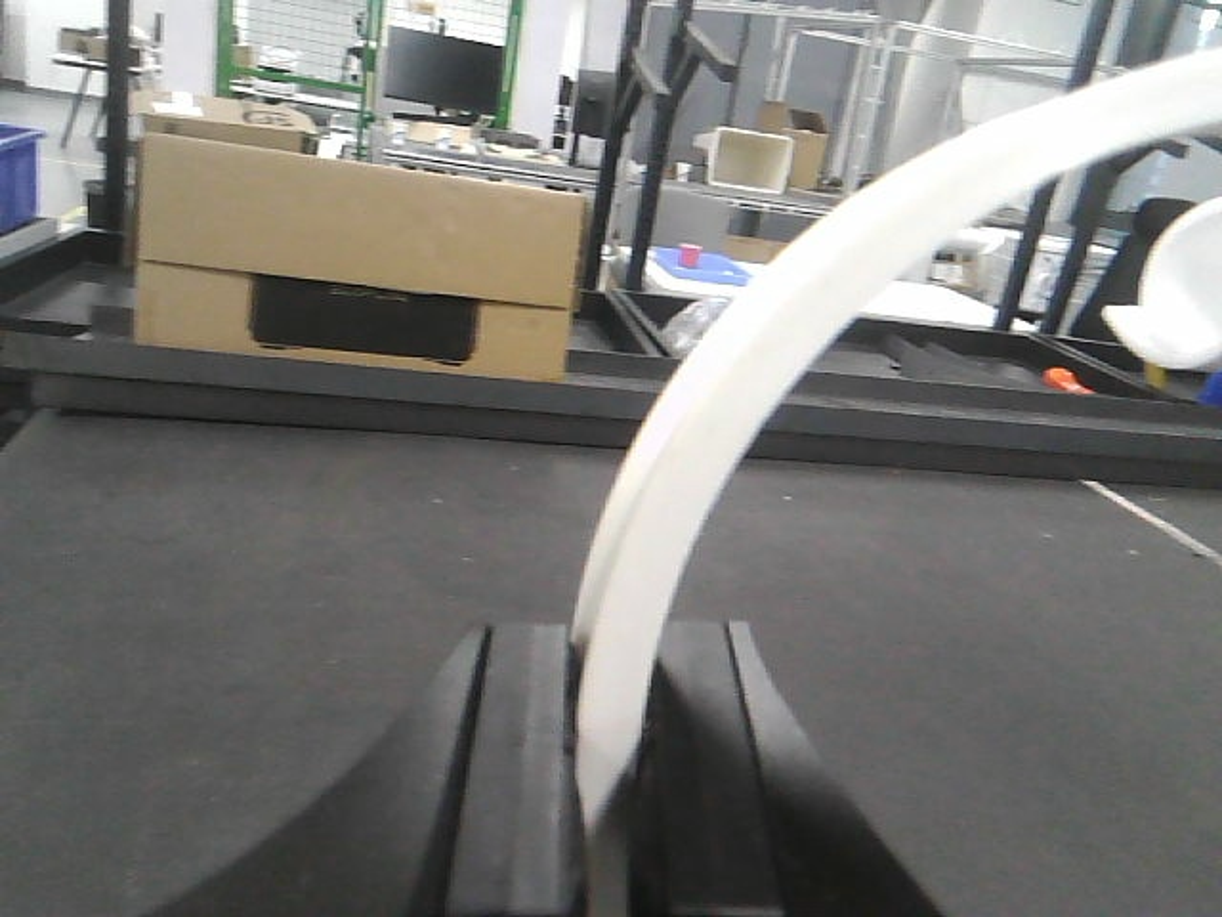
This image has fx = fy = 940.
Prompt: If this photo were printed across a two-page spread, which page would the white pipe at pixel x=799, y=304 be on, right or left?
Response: Right

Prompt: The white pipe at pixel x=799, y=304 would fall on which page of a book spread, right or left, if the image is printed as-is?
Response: Right

